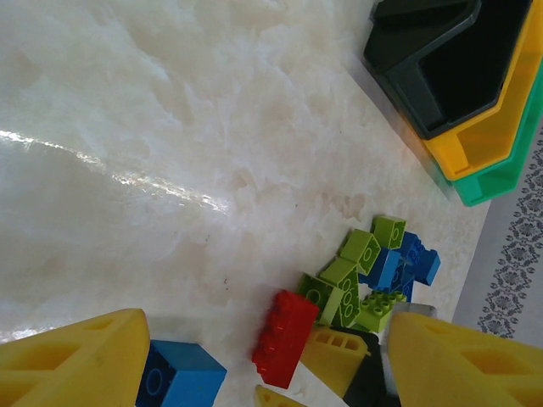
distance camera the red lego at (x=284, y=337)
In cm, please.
Estimated at 24.9 cm.

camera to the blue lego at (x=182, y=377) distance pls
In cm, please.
17.4 cm, roughly.

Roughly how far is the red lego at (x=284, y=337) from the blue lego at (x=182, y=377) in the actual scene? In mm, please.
95 mm

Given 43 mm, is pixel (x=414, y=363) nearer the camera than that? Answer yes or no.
no

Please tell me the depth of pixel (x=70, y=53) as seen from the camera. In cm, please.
About 13.3 cm.

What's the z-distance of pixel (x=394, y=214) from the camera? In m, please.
Approximately 0.390 m.

